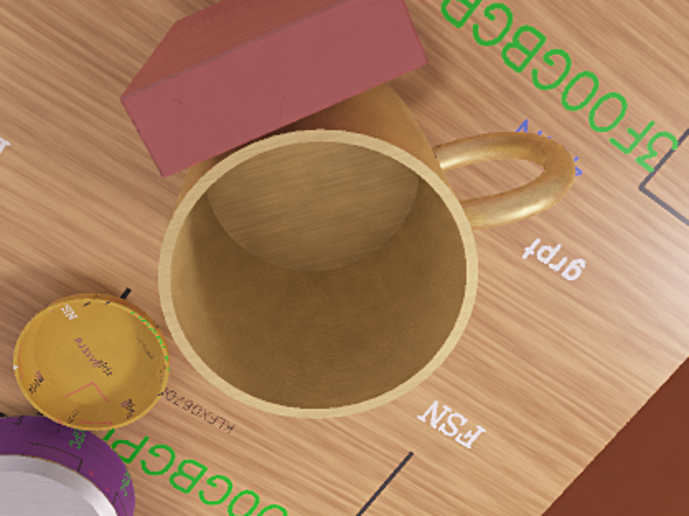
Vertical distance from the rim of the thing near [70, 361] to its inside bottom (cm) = 1
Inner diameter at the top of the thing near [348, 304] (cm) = 9
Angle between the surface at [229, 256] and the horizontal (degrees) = 89
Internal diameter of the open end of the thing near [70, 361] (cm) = 6
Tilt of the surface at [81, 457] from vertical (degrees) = 0
